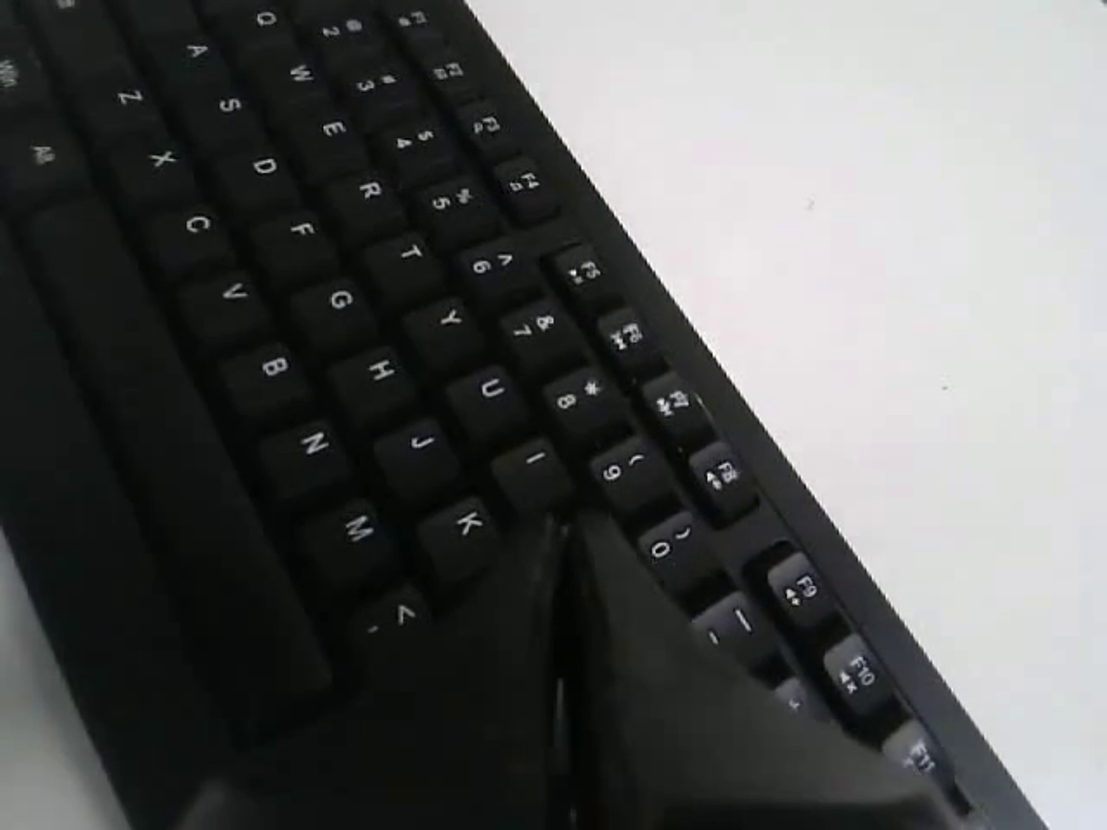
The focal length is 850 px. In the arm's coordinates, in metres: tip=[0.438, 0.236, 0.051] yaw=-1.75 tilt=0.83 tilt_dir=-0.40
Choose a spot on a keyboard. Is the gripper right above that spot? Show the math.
Keyboard: at (336, 329)
Going straight down, the gripper lands at: (500, 661)
Gap right in the image ≈ -0.037 m
Gap up in the image ≈ 0.065 m
Image right, in the arm's axes = (cos(yaw), sin(yaw)) = (cos(-1.75), sin(-1.75)) = (-0.178, -0.984)
Image up, in the arm's axes = (-sin(yaw), cos(yaw)) = (0.984, -0.178)
Move = gap right × image right + gap up × image up = -0.037 × (-0.178, -0.984) + 0.065 × (0.984, -0.178) = (0.071, 0.025) m
Goal = tip + move = (0.438, 0.236) + (0.071, 0.025) = (0.509, 0.261) m
Distance to move = √(0.071² + 0.025²) = 0.075 m
Lined up (within 0.02 m)? 0.075 ≥ 0.02, so no
